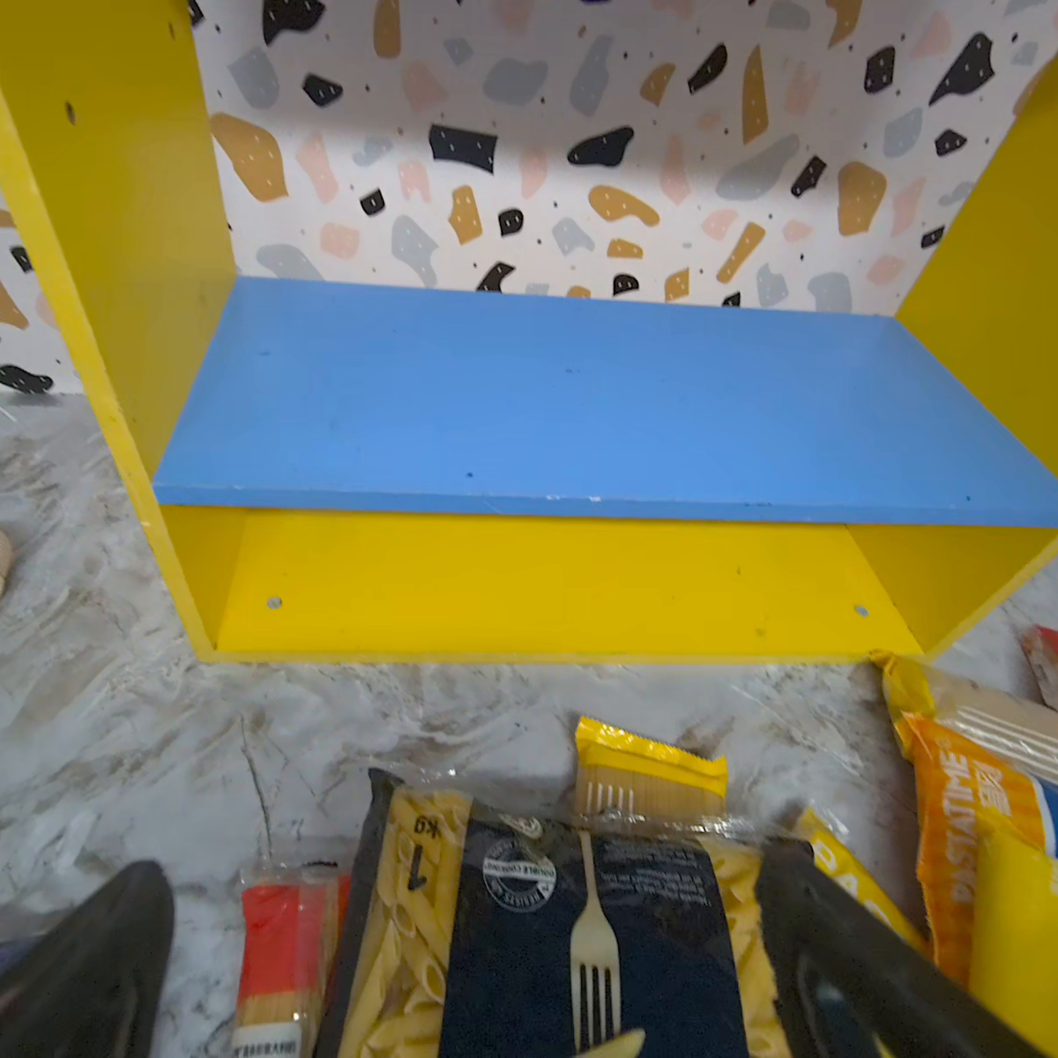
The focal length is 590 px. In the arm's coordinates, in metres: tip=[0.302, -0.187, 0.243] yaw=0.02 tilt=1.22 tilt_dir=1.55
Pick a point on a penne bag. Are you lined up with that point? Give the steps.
Penne bag: pixel (533, 938)
Where the gripper would land if it went straight down: (414, 1039)
Error right in the image ≈ 0.045 m
Error up in the image ≈ 0.029 m
Image right, in the arm's axes = (cos(yaw), sin(yaw)) = (cos(0.02), sin(0.02)) = (1.000, 0.020)
Image up, in the arm's axes = (-sin(yaw), cos(yaw)) = (-0.020, 1.000)
Move = error right × image right + error up × image up = 0.045 × (1.000, 0.020) + 0.029 × (-0.020, 1.000) = (0.044, 0.030) m
Target = tip + move = (0.302, -0.187) + (0.044, 0.030) = (0.346, -0.157) m
Distance to move = √(0.044² + 0.030²) = 0.053 m
Lined up (within 0.02 m)? 0.053 ≥ 0.02, so no
